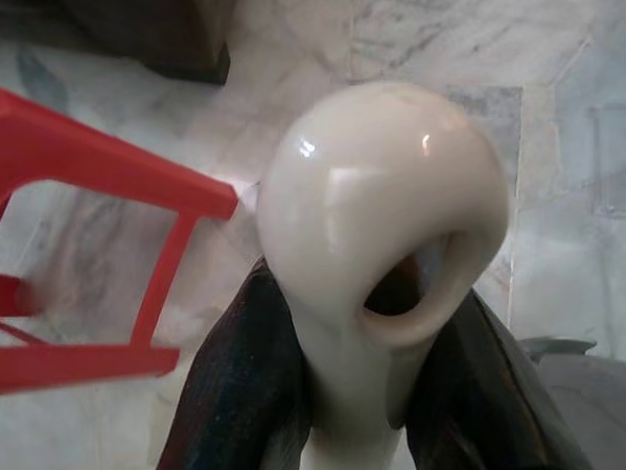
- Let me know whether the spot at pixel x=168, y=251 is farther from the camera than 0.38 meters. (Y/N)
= Y
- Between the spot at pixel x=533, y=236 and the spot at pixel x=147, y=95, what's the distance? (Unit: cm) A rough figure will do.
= 76
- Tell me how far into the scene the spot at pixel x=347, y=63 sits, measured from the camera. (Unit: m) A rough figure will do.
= 0.78
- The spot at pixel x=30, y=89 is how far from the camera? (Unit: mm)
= 885
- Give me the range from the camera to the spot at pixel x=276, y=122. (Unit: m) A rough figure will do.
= 0.79
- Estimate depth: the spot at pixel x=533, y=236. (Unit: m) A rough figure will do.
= 0.66
